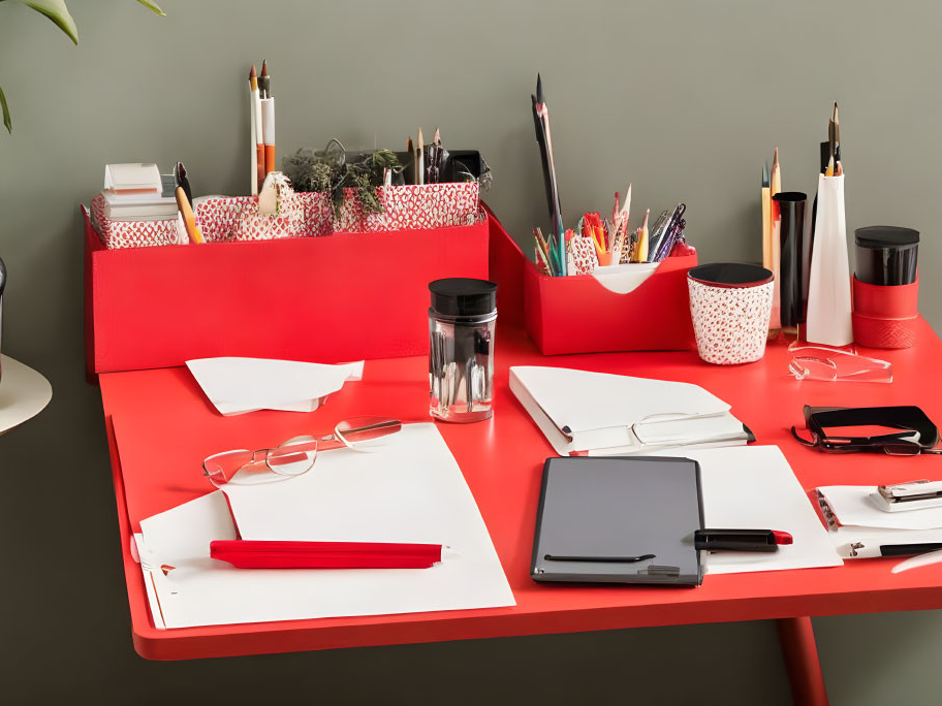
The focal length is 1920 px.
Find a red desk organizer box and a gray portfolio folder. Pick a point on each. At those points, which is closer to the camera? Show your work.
Red desk organizer box: pixel (273, 295), depth ~ 197.1 cm
Gray portfolio folder: pixel (620, 521), depth ~ 165.8 cm
Compare the depths: 165.8 < 197.1
Closer: gray portfolio folder
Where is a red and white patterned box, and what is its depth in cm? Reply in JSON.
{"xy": [297, 217], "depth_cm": 199.1}
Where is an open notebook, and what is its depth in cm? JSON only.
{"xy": [621, 414], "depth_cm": 186.6}
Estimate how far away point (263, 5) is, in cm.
204.4
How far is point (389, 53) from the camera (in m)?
2.095
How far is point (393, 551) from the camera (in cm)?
157.3
